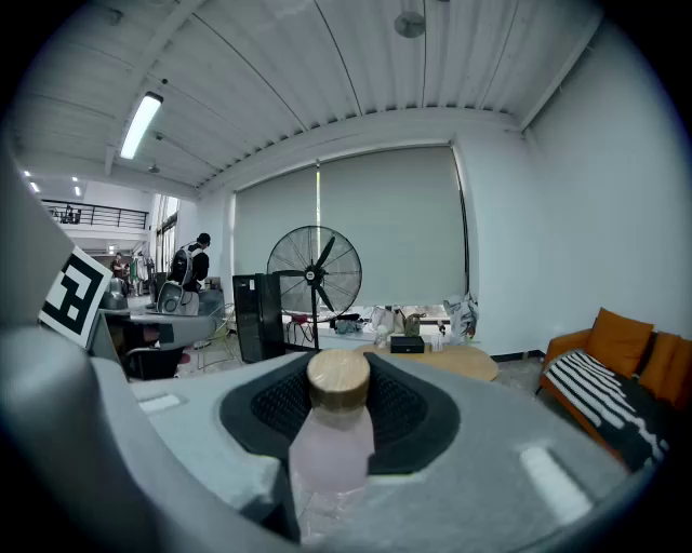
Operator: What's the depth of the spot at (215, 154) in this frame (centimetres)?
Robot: 178.3 centimetres
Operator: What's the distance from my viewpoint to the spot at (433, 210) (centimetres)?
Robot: 161.2 centimetres
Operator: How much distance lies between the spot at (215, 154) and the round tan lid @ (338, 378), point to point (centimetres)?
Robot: 319.6 centimetres
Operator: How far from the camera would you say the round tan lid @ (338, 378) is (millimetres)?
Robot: 85 millimetres
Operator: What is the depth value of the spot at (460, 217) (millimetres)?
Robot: 1537 millimetres
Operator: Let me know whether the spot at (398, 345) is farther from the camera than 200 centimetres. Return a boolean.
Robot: False
